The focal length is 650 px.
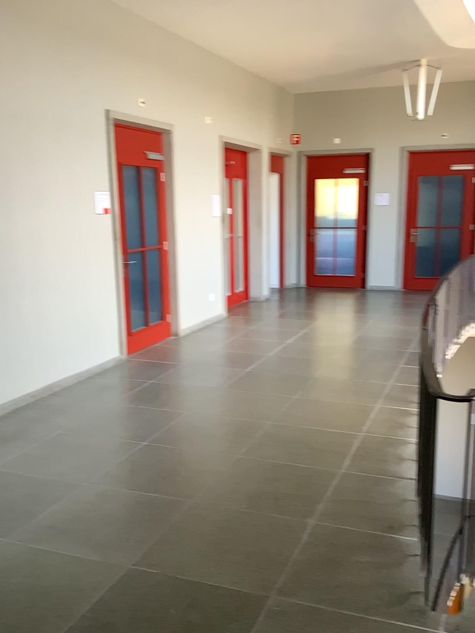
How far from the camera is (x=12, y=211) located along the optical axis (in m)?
5.04

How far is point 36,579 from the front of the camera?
111 inches

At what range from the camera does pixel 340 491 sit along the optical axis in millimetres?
3635

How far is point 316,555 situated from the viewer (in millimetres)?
2984

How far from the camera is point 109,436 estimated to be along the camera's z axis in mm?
4507

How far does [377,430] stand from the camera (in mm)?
4567

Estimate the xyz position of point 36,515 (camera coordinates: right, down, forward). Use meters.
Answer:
(-1.05, 1.04, 3.41)

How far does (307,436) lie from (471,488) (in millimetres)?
1540

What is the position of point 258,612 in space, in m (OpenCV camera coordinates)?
(0.09, 1.18, 2.57)

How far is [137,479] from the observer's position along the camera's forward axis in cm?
383

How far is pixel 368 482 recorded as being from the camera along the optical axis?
3.75 m

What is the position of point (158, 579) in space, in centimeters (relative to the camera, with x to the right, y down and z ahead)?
(-34, 114, 281)

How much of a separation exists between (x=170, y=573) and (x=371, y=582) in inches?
34.5

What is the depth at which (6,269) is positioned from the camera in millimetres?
5024
